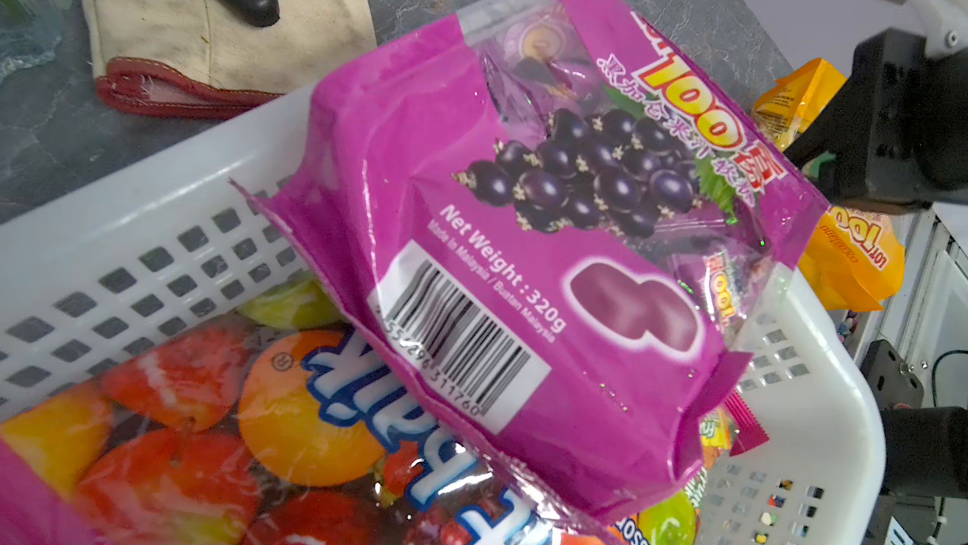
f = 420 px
depth of the fruit bag at (551, 221)
Report lengths in centimetres. Round it. Number only. -> 12
Work out how far the basket at (142, 254) is from the camera's viewpoint. Report lengths in centimetres. Round it. Number only. -> 12
Exceeds 30 cm in width: the fruit bag at (551, 221)? -> no
